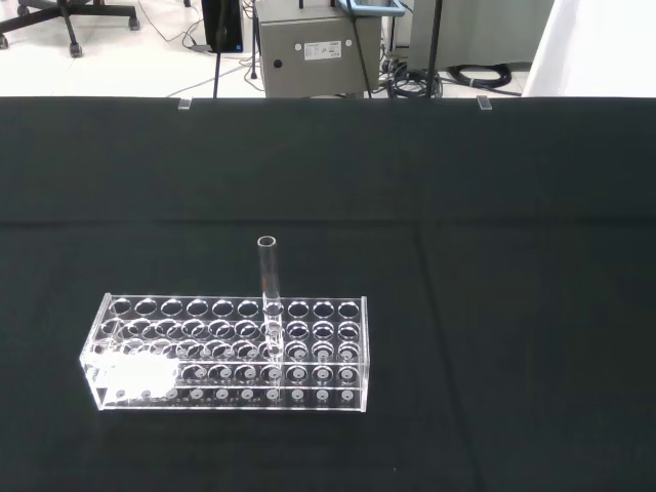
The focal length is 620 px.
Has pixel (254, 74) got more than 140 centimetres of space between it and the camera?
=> yes
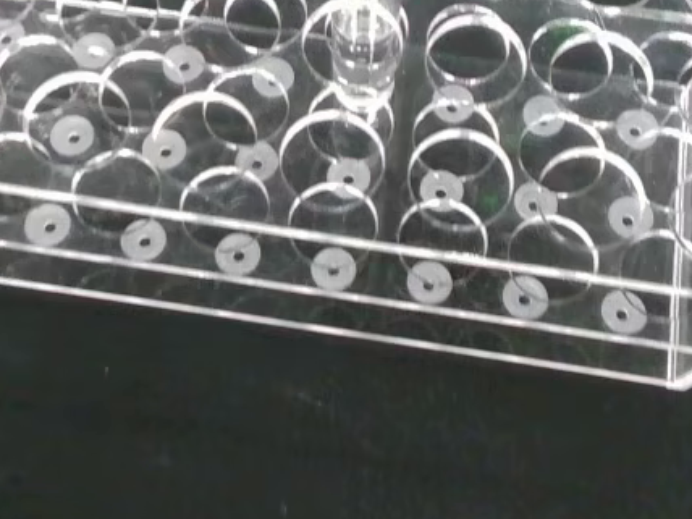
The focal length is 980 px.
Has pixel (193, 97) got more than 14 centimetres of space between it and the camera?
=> yes
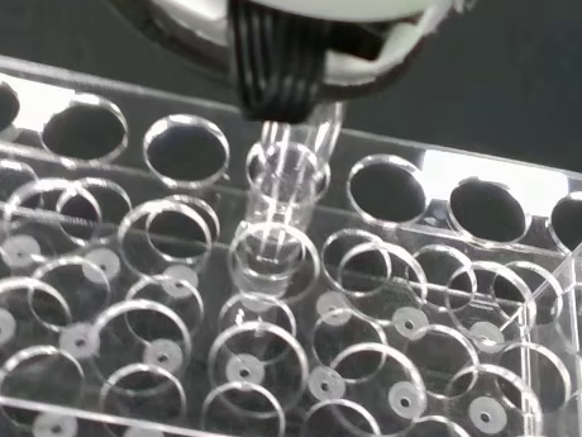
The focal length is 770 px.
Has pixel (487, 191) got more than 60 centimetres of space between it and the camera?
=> no
